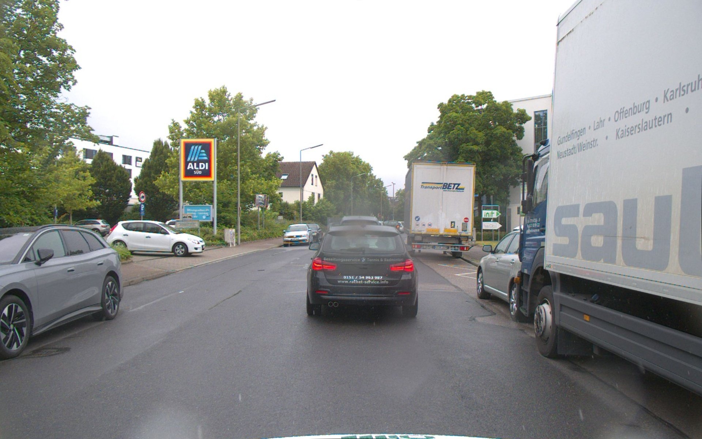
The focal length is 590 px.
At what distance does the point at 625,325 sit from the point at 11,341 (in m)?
6.64

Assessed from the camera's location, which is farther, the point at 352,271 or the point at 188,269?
the point at 188,269

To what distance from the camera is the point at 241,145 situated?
4644cm

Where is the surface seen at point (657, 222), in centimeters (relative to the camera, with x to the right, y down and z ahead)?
(219, 5, 430)

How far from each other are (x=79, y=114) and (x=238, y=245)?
19.7 m

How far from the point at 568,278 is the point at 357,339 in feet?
9.13

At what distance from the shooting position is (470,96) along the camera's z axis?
188 ft

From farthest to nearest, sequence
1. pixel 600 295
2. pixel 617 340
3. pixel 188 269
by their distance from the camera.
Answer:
pixel 188 269 > pixel 600 295 > pixel 617 340

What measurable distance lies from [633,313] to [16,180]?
1565 centimetres

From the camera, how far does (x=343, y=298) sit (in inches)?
338

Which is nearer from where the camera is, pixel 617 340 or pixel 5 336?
pixel 617 340

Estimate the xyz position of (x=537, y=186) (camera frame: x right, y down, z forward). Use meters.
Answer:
(2.47, -0.38, 8.08)

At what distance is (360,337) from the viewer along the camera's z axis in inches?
306

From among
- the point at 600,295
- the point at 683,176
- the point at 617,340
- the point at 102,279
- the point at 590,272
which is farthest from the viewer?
the point at 102,279

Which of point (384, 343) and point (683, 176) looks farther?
point (384, 343)

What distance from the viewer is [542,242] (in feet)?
24.5

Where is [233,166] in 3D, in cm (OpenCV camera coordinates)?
(-984, -374, 4712)

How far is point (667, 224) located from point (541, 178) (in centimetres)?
412

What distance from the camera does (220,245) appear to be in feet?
113

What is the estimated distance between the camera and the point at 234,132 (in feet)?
151

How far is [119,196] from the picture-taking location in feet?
249

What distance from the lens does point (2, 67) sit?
12888 millimetres

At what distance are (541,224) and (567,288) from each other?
4.24 feet
